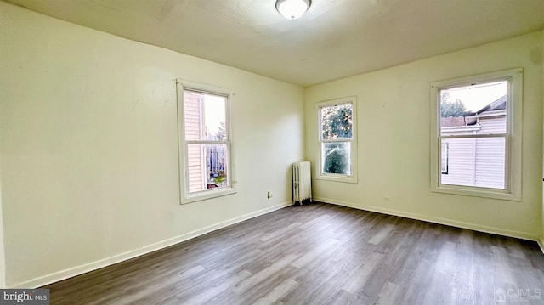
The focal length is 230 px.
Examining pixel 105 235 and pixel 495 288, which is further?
pixel 105 235

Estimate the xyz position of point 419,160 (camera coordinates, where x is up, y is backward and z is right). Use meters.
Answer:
(-0.14, -3.70, 2.39)

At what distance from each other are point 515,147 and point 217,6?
13.0ft

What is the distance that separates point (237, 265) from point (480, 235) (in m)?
3.22

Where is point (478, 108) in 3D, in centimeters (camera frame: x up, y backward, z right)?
(63, -324, 293)

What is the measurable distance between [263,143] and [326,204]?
1.90 metres

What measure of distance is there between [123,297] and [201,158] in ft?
6.21

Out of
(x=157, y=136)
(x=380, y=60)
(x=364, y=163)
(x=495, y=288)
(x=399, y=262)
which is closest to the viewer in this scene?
(x=495, y=288)

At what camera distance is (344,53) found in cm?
330

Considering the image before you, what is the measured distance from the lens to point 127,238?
2.65m

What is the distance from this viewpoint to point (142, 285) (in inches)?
83.3

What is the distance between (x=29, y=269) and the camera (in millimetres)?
2094

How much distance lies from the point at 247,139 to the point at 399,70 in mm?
2836

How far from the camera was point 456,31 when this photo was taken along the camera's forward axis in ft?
8.77

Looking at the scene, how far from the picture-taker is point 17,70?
205 cm

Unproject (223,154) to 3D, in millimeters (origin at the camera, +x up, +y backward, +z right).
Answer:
(-28, -3730, -784)

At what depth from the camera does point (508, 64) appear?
9.69ft

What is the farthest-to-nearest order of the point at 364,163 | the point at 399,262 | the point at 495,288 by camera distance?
the point at 364,163, the point at 399,262, the point at 495,288

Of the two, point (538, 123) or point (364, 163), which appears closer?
point (538, 123)

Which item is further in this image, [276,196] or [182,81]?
[276,196]

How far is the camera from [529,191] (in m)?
2.88

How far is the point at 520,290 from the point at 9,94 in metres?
4.71

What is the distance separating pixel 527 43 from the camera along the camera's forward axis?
2844mm
